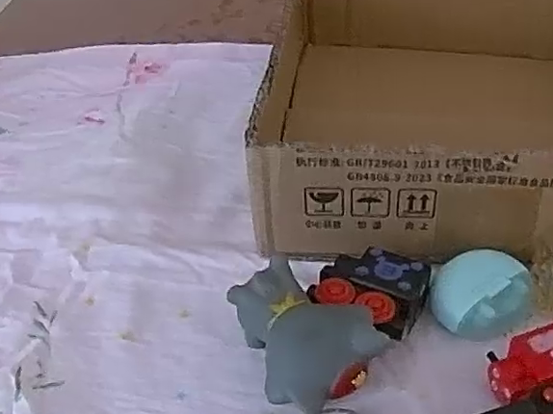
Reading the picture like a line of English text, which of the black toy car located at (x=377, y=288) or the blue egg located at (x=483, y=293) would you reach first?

the black toy car

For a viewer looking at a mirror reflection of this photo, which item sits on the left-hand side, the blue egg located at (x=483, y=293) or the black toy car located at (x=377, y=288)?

the blue egg

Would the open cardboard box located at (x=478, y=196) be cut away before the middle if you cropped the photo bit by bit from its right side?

yes

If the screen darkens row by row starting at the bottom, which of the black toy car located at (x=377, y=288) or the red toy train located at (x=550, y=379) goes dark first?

the red toy train

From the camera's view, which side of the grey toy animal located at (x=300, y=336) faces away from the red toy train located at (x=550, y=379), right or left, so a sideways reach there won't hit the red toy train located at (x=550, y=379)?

left

